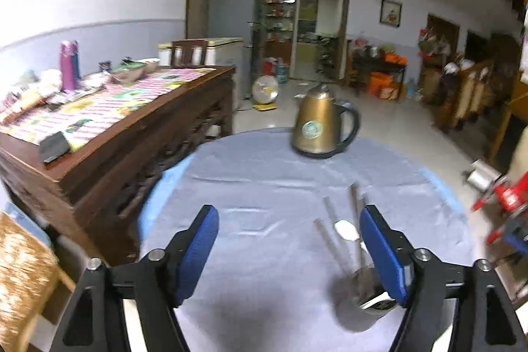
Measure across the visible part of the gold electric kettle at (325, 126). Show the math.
True size ≈ 21.1 cm
Edge pixels: (322, 158), (330, 92)
Size in pixels = √((330 − 322)² + (158 − 92)²) = 66 px
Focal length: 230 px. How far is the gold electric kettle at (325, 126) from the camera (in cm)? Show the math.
Distance = focal length × true size ÷ size in pixels = 230 × 21.1 ÷ 66 = 73.5 cm
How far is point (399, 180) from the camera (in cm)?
66.5
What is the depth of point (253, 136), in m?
0.847
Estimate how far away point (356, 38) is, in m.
4.299
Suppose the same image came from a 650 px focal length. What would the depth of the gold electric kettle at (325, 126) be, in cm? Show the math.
Distance = focal length × true size ÷ size in pixels = 650 × 21.1 ÷ 66 = 207.8 cm
